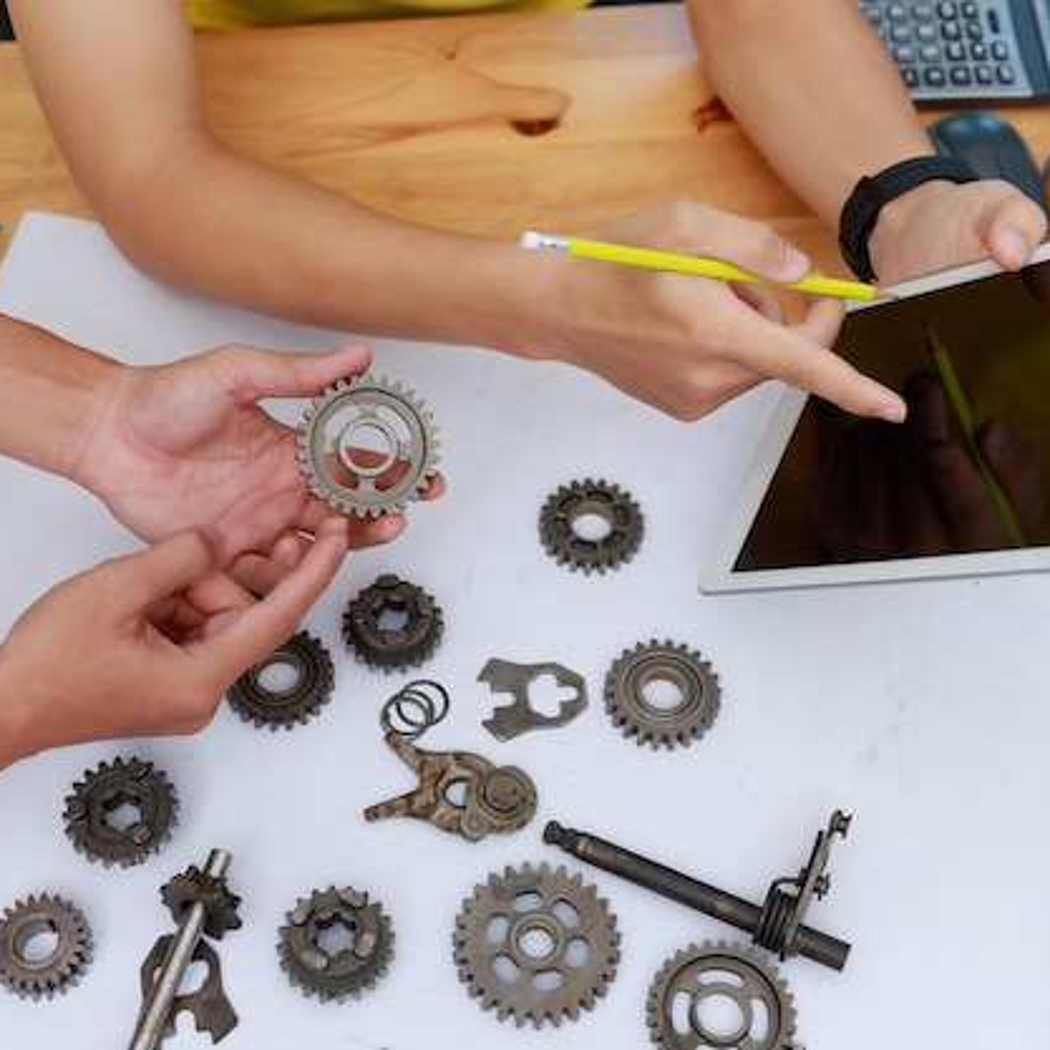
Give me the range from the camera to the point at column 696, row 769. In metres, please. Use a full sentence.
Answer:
The point at column 696, row 769 appears at a camera distance of 0.984 m.
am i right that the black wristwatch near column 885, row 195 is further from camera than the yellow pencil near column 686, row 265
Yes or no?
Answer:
yes
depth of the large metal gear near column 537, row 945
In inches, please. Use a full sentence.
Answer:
The large metal gear near column 537, row 945 sits 37.1 in from the camera.
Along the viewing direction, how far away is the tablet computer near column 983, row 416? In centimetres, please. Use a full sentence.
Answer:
The depth of the tablet computer near column 983, row 416 is 92.0 cm.
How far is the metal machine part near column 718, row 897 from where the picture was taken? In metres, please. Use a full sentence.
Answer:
The metal machine part near column 718, row 897 appears at a camera distance of 0.937 m.
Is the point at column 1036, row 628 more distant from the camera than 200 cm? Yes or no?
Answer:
no
